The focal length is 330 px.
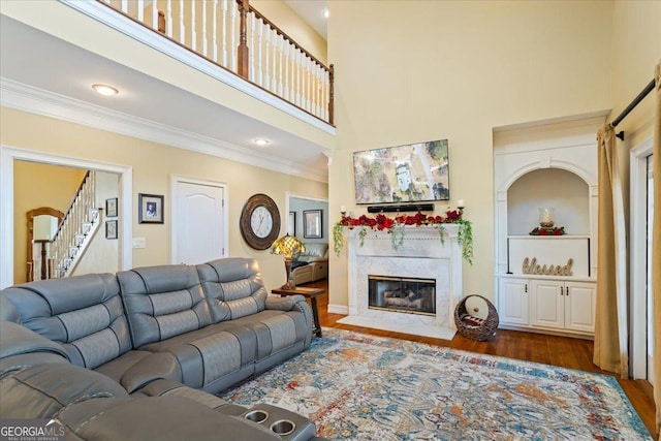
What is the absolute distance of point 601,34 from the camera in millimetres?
3771

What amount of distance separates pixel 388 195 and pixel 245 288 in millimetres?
2541

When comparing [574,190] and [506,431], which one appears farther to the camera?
[574,190]

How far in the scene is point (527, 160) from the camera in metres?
4.40

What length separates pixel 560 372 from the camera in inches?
120

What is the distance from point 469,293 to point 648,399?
202 centimetres

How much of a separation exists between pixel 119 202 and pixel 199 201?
3.49 ft

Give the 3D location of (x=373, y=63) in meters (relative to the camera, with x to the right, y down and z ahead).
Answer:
(0.68, -2.49, 5.18)

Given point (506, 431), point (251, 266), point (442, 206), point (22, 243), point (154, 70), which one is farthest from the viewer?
point (22, 243)

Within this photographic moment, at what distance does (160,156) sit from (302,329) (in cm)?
286

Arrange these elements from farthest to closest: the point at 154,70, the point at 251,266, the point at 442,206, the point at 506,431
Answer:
the point at 442,206
the point at 251,266
the point at 154,70
the point at 506,431

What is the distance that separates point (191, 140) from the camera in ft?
15.0

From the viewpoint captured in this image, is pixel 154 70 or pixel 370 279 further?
pixel 370 279

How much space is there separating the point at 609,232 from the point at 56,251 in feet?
26.3

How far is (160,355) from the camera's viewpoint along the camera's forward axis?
224 cm

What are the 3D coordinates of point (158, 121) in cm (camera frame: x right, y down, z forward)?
(-210, -121, 400)

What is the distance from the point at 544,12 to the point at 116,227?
19.7 ft

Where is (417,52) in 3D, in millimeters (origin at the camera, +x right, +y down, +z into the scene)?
(1286, -2481, 4824)

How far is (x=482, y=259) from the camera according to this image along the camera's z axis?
14.4ft

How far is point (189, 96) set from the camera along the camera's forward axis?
127 inches

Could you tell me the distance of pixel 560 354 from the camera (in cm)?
353

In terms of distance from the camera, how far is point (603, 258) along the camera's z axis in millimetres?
3156

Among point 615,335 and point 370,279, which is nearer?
point 615,335
